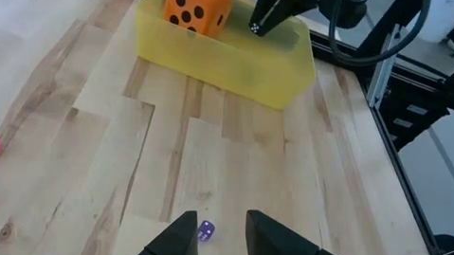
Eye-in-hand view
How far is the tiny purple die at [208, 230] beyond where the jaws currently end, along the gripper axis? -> 0.150m.
